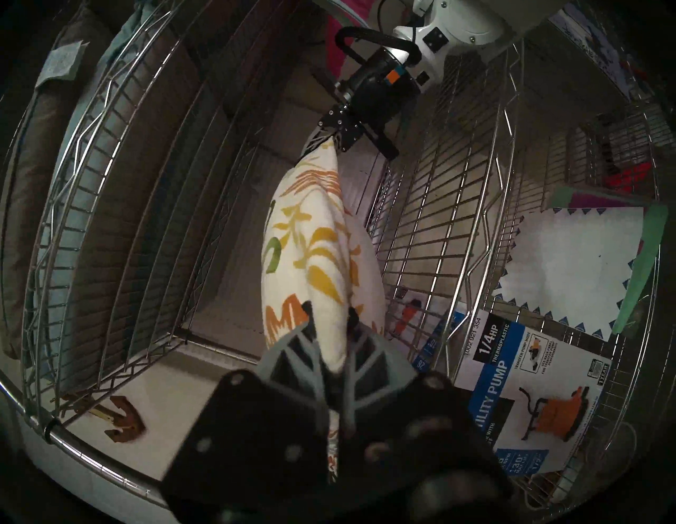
The spot at (526, 249) lies at roughly 21 inches from the camera.
Of the spot at (268, 169) and the spot at (498, 267), the one sitting further away is the spot at (268, 169).
The distance from the camera to the spot at (489, 303) is 23 inches.
For the spot at (186, 224) versus the spot at (565, 372), closer to the camera is the spot at (565, 372).
The real-world distance between the spot at (498, 267) and the spot at (186, 224) is approximately 28 inches.
